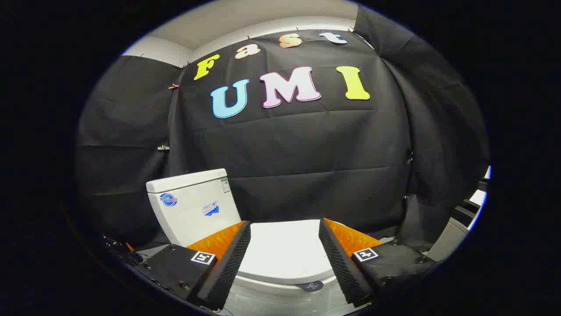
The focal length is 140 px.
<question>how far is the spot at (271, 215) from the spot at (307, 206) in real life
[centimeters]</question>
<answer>approx. 23.0 centimeters</answer>
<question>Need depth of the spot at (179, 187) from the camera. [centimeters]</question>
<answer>approx. 36.1 centimeters</answer>
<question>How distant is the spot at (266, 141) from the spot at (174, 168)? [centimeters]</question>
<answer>approx. 81.0 centimeters</answer>
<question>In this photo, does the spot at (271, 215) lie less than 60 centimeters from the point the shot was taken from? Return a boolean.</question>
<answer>false</answer>
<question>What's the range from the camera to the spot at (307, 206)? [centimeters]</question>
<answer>approx. 79.9 centimeters</answer>
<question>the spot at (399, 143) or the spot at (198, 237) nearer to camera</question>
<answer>the spot at (198, 237)</answer>
